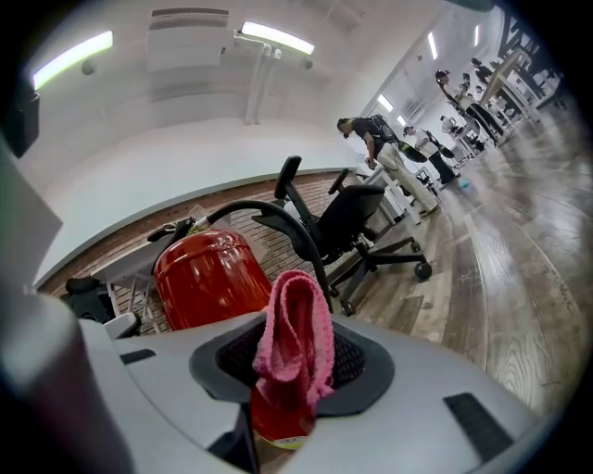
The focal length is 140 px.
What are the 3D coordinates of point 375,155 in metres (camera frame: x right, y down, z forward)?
(0.932, -1.000, 1.326)

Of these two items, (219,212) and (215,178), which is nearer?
(219,212)

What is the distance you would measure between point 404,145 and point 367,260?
1474mm

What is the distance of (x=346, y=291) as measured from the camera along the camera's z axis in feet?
2.043

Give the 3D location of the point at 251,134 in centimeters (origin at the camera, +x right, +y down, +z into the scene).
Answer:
(-63.8, -160.2, 174.2)

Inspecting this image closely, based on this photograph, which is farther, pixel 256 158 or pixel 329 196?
pixel 329 196

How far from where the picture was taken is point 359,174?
93.27 inches

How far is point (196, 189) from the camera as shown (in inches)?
44.48

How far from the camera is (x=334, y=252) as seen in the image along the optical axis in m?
0.812

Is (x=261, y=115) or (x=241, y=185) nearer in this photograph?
(x=241, y=185)

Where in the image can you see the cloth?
(295, 342)

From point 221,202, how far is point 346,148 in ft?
8.731

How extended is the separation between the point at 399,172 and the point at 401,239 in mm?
727

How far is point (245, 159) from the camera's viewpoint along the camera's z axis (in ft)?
4.849

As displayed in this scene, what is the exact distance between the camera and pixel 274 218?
1.041 m

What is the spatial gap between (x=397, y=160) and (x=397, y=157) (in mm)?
44

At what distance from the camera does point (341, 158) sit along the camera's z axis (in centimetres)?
229.2

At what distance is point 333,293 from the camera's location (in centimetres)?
92.8
